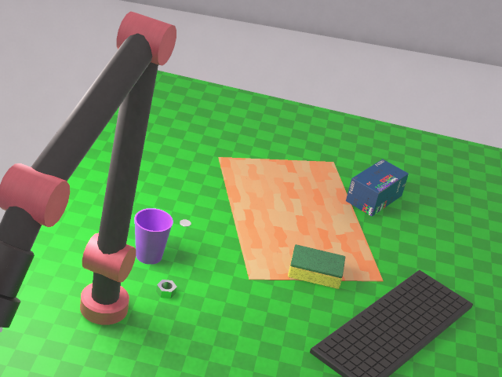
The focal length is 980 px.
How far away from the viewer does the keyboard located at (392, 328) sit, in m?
1.82 m, roughly.
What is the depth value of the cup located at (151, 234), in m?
Somewhere near 1.83 m.
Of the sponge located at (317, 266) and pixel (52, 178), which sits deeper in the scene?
The sponge located at (317, 266).
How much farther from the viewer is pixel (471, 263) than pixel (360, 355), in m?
0.31 m behind.
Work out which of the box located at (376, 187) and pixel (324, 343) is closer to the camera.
Pixel (324, 343) is closer to the camera.
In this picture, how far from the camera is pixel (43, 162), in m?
1.30 m from the camera.
